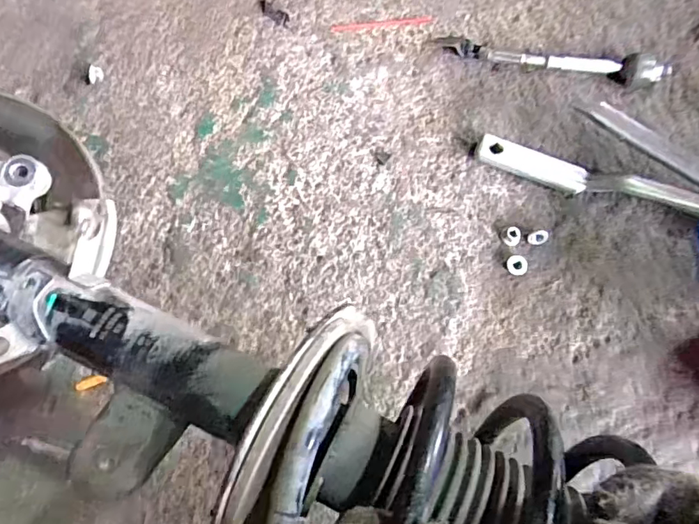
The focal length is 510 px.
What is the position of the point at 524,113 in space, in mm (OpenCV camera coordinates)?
(201, -170, 585)

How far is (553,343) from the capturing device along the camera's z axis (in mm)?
514

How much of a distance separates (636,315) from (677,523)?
0.369 m

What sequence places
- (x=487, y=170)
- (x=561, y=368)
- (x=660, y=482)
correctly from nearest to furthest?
(x=660, y=482) < (x=561, y=368) < (x=487, y=170)

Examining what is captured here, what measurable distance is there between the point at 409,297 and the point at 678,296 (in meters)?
0.282

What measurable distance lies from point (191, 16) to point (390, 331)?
439 mm

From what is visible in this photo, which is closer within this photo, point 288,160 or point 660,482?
point 660,482

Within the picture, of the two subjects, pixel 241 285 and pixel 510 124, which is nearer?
pixel 241 285

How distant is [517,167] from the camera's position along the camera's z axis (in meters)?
0.554

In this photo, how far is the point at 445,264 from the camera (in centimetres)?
53.3

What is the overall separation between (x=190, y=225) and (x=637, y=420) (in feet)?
1.601

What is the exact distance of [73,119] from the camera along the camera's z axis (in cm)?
56.7

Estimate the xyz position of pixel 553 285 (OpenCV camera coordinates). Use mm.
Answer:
(212, 25, 532)

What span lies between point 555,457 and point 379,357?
0.279 meters

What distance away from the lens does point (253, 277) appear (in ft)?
1.729

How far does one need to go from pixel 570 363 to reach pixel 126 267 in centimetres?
46.3

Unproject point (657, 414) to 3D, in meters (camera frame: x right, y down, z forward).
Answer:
(0.296, 0.146, 0.490)

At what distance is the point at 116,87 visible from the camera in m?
0.580

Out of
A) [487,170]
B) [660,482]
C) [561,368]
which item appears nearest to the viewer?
[660,482]

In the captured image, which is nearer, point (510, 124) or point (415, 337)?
point (415, 337)

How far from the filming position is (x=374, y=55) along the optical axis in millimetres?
594

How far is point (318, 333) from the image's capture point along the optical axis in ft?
0.871

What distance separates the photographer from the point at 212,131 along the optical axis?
1.854 ft
